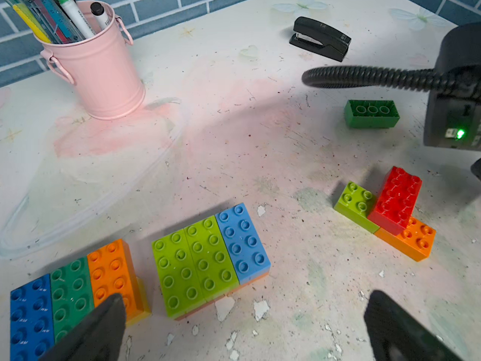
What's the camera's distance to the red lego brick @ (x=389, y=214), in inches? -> 9.9
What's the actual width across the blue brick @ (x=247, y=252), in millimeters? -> 30
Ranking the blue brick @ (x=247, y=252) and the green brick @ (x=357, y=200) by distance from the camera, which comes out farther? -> green brick
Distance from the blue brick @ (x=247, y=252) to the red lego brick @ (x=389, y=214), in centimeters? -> 14.6
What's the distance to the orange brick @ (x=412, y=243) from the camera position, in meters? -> 0.255
